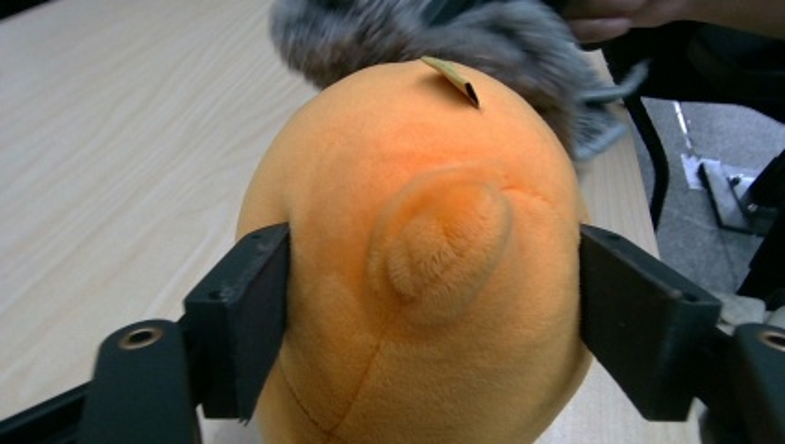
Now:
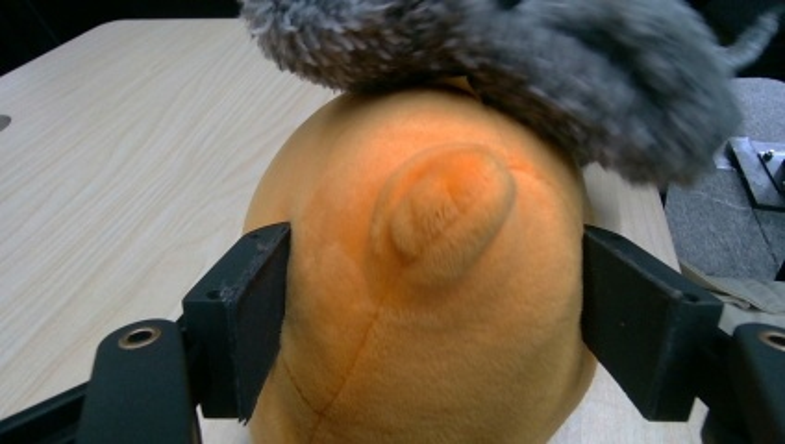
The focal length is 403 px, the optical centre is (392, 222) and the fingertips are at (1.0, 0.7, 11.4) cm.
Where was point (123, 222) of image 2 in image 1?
[121, 187]
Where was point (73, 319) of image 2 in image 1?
[68, 278]
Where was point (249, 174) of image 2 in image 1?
[251, 150]
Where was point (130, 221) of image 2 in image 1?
[129, 185]
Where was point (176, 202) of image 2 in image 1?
[177, 171]
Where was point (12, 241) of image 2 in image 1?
[1, 196]
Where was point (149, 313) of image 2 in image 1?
[148, 278]
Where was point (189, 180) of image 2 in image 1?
[190, 150]
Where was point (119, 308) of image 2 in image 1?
[117, 270]
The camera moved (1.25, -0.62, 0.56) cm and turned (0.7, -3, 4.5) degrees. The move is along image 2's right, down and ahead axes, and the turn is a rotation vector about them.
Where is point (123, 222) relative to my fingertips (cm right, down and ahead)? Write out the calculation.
In image 1: (121, 187)
Lens distortion: small
With the camera's turn undone = (121, 187) rotated by (-0.7, 3, -4.5) degrees = (149, 213)
Shift in x = 149 − 123 = 26 px
Pixels from centre = 149 − 392 = -243 px
Depth = (focal length × move right − pixels from centre × move ahead) ÷ shift = (403 × 1.25 − (-243) × 0.56) ÷ 26 = (503.75 − (-136.08)) ÷ 26 = 639.83 ÷ 26 = 24.6 cm
Right of the camera ≈ -16.6 cm
Down from the camera ≈ 0.0 cm
From the fingertips = (right, down, depth) − fingertips = (-16.6, 0.0, 24.6) − (1.0, 0.7, 11.4) = (-17.6, -0.7, 13.2) cm
Between the fingers? no
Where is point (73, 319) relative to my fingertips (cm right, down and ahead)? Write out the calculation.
In image 1: (68, 278)
Lens distortion: small
With the camera's turn undone = (68, 278) rotated by (-0.7, 3, -4.5) degrees = (106, 304)
Shift in x = 106 − 73 = 33 px
Pixels from centre = 106 − 392 = -286 px
Depth = (focal length × move right − pixels from centre × move ahead) ÷ shift = (403 × 1.25 − (-286) × 0.56) ÷ 33 = (503.75 − (-160.16)) ÷ 33 = 663.91 ÷ 33 = 20.1 cm
Right of the camera ≈ -16.1 cm
Down from the camera ≈ 4.9 cm
From the fingertips = (right, down, depth) − fingertips = (-16.1, 4.9, 20.1) − (1.0, 0.7, 11.4) = (-17.1, 4.2, 8.7) cm
Between the fingers? no
